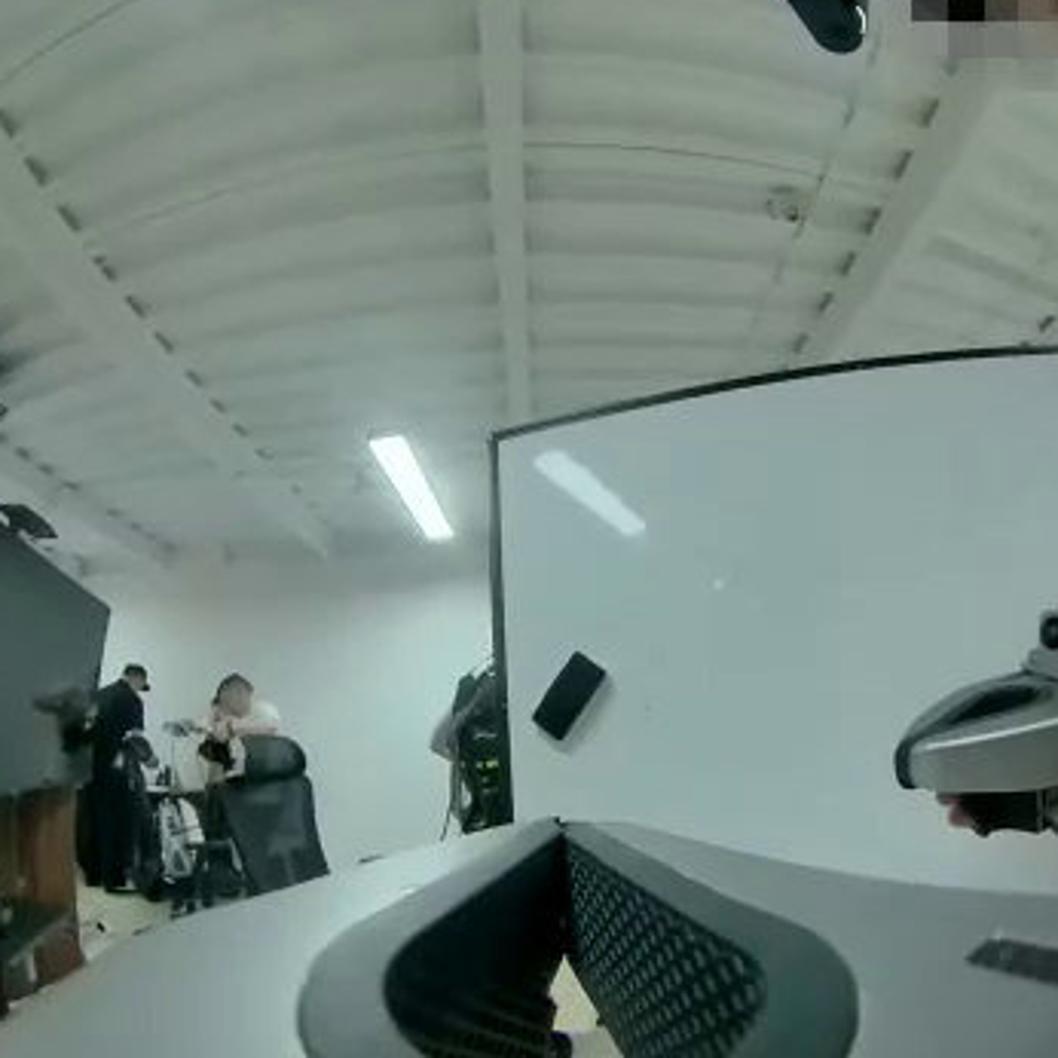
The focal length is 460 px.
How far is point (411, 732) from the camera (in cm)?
342.8
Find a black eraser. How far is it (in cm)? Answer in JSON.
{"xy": [567, 698], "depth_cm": 58.3}
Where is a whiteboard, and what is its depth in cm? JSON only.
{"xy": [879, 576], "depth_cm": 54.6}
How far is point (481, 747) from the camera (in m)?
1.345
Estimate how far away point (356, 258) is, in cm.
151.1
